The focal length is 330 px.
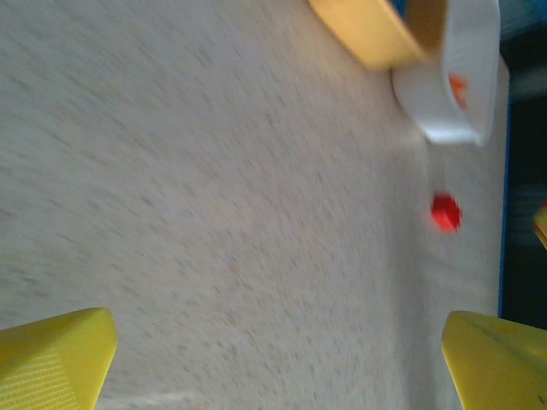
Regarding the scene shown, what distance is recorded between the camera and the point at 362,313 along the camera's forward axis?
0.336 meters

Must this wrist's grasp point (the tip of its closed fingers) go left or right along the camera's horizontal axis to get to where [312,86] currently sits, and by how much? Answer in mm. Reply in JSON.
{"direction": "right", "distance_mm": 33}

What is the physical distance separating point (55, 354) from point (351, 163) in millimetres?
297

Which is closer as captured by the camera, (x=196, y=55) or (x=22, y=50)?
(x=22, y=50)

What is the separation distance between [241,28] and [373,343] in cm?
32.1

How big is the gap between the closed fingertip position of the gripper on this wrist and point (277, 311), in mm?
172

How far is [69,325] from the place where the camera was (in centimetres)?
7.8

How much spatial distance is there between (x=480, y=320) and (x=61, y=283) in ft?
0.578

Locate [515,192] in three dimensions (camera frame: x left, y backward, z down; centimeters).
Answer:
(-54.3, -73.8, -2.7)

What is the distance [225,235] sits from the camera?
0.749 ft

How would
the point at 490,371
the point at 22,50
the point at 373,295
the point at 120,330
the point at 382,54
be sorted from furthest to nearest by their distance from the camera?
the point at 373,295
the point at 382,54
the point at 120,330
the point at 22,50
the point at 490,371

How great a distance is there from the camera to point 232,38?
0.774ft

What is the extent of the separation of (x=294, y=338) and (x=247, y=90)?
7.81 inches

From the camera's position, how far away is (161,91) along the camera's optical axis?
200mm

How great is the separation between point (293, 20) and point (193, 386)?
0.288 meters

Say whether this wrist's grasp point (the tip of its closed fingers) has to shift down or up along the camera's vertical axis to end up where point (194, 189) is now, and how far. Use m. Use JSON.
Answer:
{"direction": "up", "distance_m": 0.044}

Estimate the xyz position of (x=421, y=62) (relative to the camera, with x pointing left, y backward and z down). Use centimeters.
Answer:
(-15.5, -34.6, -14.9)

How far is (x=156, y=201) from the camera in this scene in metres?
0.197

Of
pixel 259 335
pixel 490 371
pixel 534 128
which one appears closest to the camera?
pixel 490 371

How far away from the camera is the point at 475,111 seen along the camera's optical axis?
1.448 ft

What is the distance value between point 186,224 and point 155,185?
0.101 feet

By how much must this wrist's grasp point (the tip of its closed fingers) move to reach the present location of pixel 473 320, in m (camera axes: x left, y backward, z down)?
(-0.048, 0.013, -0.006)

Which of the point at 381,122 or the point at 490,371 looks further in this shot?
the point at 381,122

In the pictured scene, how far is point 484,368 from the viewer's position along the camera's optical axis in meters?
0.076

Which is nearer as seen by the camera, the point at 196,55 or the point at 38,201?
the point at 38,201

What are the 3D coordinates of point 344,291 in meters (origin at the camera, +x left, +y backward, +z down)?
(-0.068, -0.317, 0.083)

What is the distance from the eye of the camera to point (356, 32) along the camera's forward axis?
11.48 inches
